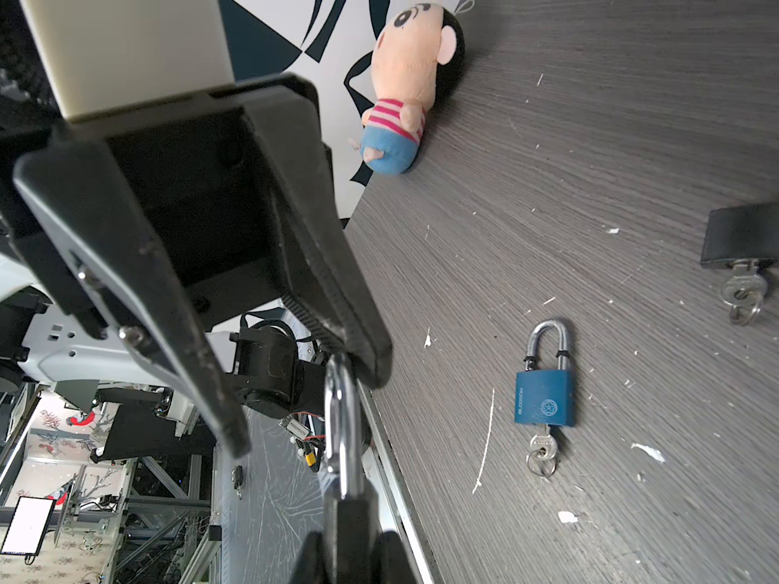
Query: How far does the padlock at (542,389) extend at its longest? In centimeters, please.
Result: I'd guess 7.3 centimetres.
